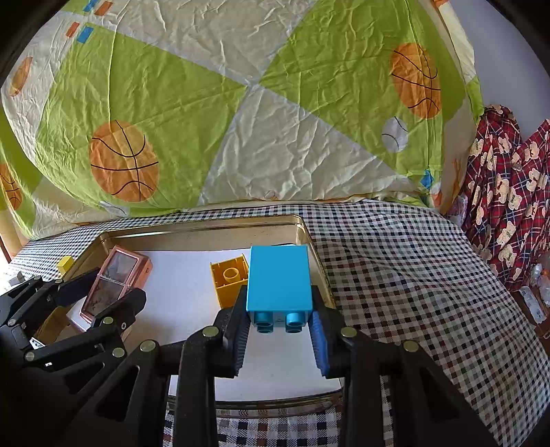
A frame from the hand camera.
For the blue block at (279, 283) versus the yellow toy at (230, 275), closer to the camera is the blue block.
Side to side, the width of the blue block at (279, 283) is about 3.1 cm.
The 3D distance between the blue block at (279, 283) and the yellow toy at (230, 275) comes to 8.3 cm.
